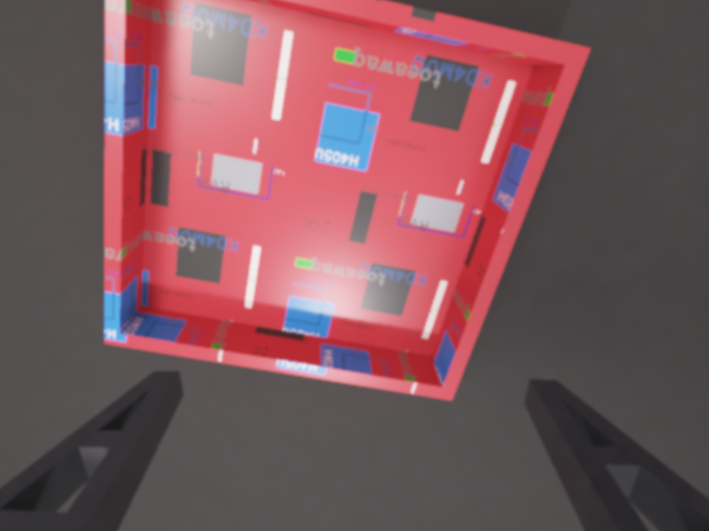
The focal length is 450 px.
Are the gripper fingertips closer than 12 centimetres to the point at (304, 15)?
No
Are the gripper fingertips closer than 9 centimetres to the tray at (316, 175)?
No
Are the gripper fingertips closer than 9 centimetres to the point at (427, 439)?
No
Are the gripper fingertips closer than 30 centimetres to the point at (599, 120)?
Yes
